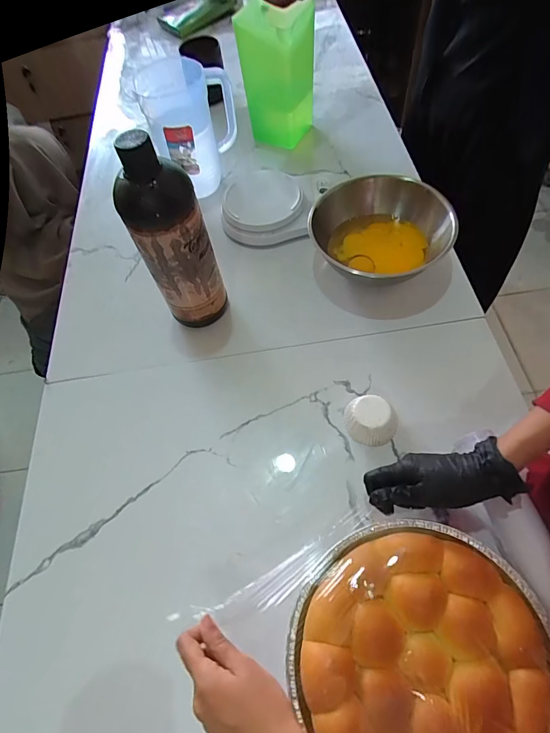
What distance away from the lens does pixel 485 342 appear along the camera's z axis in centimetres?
50.4

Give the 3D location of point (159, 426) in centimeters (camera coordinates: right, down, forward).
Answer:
(-14.7, 7.7, 50.7)

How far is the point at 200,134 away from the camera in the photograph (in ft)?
1.971

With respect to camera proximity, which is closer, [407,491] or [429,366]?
[407,491]

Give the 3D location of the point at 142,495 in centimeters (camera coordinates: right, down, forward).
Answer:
(-15.1, 14.7, 45.3)

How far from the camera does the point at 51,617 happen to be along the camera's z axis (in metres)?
0.394

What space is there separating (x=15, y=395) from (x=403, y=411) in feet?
5.027

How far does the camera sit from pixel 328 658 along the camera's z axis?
33.1 centimetres

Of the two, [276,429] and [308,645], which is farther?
[276,429]

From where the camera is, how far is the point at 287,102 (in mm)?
716

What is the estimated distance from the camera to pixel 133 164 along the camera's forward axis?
0.368m

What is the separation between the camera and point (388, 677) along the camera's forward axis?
32.6cm

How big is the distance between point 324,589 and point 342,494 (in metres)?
0.103

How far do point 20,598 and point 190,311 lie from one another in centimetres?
36.2

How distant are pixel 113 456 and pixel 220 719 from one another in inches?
11.56

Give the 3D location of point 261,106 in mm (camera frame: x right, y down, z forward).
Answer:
(-24, -464, 709)

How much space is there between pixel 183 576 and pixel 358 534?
191 millimetres

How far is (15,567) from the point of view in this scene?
0.430 m

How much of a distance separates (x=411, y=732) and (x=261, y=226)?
1.914ft

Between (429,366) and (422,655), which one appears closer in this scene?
(422,655)

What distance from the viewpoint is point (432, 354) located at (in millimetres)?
512

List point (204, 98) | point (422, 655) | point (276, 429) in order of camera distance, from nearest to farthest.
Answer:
point (422, 655)
point (276, 429)
point (204, 98)

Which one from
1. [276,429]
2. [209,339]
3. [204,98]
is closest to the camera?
[276,429]
